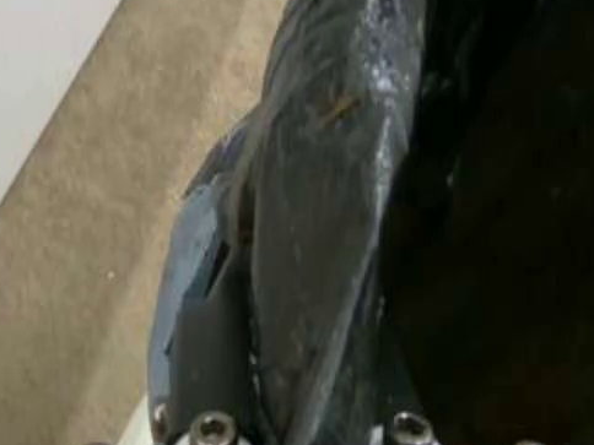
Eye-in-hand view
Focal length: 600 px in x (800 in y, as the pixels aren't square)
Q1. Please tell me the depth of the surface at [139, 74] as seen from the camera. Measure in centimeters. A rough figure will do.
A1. 71

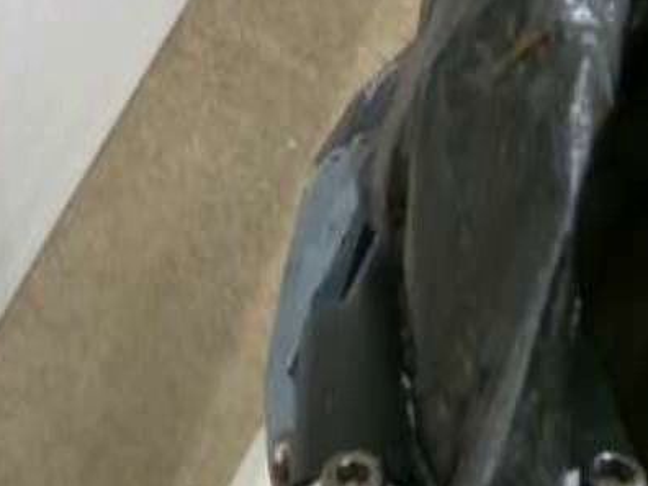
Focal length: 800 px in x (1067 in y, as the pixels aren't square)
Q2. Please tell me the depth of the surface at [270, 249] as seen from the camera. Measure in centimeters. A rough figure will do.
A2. 61

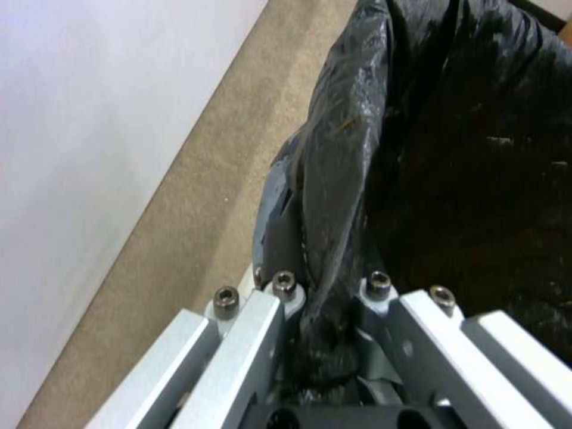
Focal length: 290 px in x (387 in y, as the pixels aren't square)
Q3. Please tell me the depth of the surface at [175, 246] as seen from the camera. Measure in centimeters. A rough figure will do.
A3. 53

